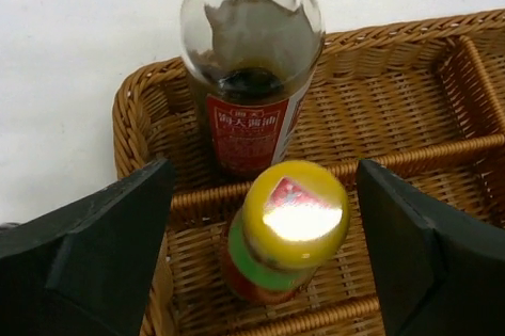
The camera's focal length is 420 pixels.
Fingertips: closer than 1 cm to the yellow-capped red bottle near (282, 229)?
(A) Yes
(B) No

(B) No

